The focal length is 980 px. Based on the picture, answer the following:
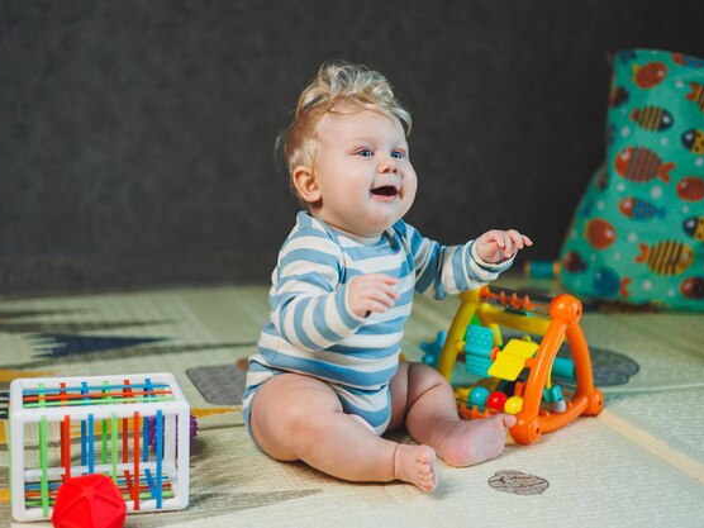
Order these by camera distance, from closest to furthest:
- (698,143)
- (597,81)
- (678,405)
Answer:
(678,405), (698,143), (597,81)

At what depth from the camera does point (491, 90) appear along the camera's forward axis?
2.22 m

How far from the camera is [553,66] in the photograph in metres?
2.26

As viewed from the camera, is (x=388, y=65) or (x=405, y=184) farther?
(x=388, y=65)

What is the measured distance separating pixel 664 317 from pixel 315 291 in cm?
100

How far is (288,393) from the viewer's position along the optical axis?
1.07 meters

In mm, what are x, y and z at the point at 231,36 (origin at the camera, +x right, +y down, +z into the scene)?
(-250, -470, 2014)

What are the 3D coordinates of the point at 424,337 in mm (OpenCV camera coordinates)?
(124, 125, 1670)

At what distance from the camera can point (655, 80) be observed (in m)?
1.91

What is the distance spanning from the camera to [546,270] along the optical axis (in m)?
2.11

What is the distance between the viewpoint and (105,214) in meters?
2.01

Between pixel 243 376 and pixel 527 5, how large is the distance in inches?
47.6

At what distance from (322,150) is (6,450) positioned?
504 mm

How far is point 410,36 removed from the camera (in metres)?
2.13

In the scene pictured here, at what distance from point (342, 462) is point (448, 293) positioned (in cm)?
30

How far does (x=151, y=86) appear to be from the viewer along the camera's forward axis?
198 centimetres

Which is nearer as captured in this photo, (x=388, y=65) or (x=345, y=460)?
(x=345, y=460)

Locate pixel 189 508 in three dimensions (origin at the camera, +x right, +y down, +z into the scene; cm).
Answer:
(-17, 25, 99)

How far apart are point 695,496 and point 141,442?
25.0 inches

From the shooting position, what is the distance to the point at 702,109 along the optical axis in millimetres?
1872

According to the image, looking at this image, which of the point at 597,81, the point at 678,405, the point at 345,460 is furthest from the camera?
the point at 597,81

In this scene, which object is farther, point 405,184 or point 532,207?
point 532,207

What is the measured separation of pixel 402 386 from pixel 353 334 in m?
0.15
